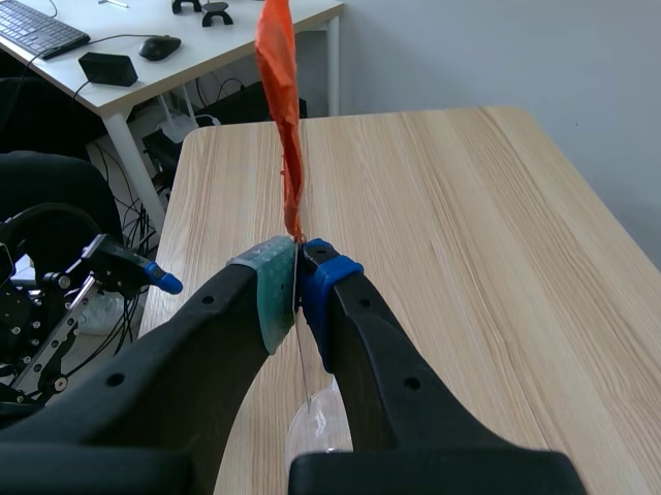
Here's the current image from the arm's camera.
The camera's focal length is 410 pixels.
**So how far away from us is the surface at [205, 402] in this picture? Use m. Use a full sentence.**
In camera coordinates, the surface at [205, 402] has a depth of 0.080 m.

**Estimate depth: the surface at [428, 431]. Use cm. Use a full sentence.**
In this image, the depth of the surface at [428, 431] is roughly 5.7 cm.

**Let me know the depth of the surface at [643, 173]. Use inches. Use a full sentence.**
The estimated depth of the surface at [643, 173] from the camera is 32.5 in.

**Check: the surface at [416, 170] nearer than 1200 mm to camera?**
yes

